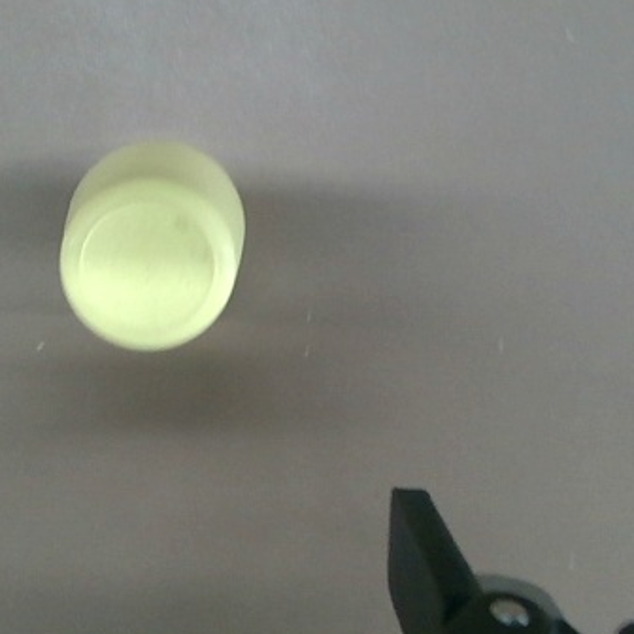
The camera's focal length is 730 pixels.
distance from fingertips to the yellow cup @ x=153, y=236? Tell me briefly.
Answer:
Distance from the fingertips to the yellow cup @ x=153, y=236: 9 cm.
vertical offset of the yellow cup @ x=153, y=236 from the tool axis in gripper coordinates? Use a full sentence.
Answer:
Go 5 cm up.
